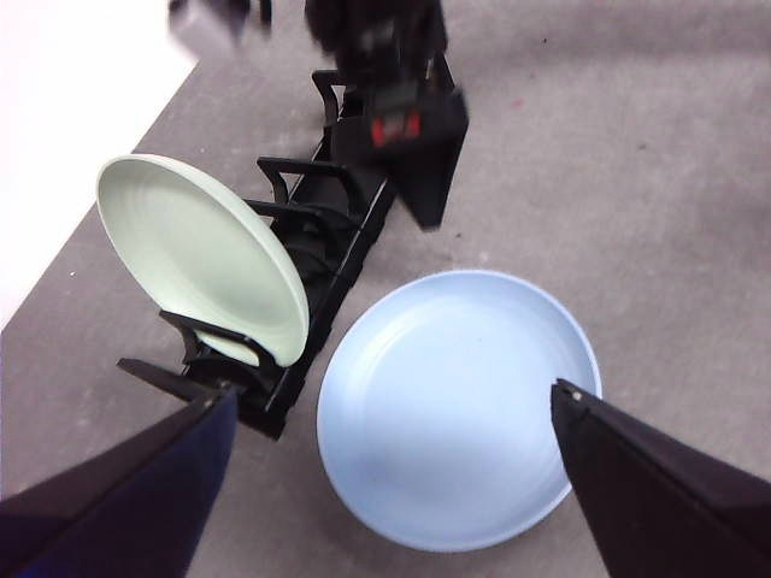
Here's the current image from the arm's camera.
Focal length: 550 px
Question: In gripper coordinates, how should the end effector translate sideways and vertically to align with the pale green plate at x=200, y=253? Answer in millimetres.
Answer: left by 156, down by 55

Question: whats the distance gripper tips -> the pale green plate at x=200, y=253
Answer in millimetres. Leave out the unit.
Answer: 348

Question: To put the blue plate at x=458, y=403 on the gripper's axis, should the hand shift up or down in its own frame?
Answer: down

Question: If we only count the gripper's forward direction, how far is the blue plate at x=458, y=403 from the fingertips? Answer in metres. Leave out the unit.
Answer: 0.222

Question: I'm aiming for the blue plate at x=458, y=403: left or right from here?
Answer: right

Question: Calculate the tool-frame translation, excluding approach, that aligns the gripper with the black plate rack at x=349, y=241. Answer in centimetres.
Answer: left by 4.0, down by 5.7

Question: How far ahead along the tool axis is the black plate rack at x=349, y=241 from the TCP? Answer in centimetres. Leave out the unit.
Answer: 35.2

